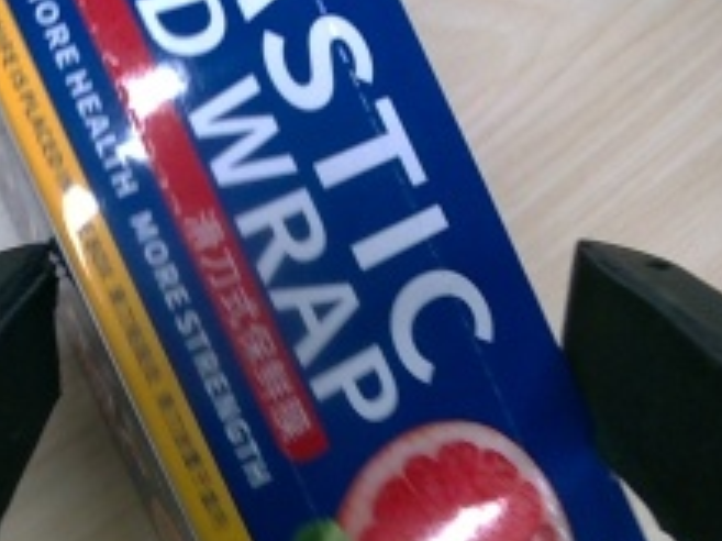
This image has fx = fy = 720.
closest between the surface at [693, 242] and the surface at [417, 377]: the surface at [417, 377]
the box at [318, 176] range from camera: 10.2 cm
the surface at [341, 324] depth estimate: 10.1 cm
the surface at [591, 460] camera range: 9.8 cm
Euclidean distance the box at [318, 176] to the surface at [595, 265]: 3.8 cm
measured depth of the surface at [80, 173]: 8.8 cm
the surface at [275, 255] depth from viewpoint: 9.8 cm
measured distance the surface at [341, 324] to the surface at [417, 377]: 1.4 cm
